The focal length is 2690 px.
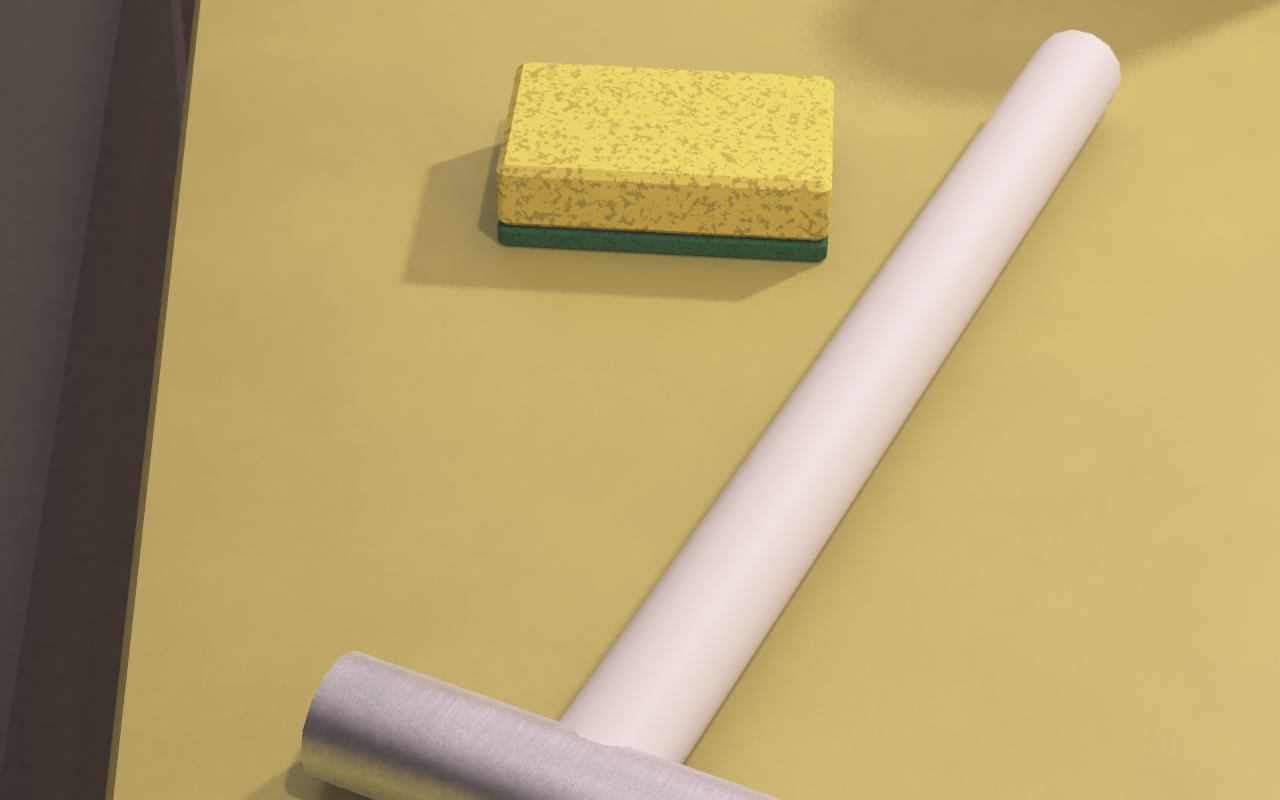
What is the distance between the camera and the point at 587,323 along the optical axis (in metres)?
0.672

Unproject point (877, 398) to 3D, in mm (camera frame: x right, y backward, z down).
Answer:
(54, -613, 0)

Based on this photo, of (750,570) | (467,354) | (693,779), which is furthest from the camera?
(467,354)

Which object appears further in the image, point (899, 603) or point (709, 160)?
point (709, 160)

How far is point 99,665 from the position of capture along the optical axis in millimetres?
743

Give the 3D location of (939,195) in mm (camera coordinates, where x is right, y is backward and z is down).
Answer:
(76, -679, -52)

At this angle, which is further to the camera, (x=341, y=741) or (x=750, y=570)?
(x=750, y=570)

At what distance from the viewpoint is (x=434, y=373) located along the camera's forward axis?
0.654 m

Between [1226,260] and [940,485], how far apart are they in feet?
0.410

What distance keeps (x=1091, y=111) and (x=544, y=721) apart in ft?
0.922

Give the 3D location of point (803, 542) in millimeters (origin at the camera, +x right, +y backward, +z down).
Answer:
(35, -578, 31)

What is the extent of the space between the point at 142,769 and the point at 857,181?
0.275 meters

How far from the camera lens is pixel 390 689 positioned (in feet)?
1.734

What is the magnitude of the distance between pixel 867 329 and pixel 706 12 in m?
0.198

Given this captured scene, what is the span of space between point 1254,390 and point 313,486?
228 mm

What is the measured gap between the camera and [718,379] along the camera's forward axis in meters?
0.654

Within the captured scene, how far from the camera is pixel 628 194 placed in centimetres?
68.5

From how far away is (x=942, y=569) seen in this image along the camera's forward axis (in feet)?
1.969

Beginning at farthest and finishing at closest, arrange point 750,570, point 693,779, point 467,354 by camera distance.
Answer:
point 467,354, point 750,570, point 693,779

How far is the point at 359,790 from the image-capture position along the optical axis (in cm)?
53.1

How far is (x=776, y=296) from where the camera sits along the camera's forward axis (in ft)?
2.239

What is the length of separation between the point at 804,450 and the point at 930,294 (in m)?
0.070

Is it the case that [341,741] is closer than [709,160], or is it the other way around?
[341,741]
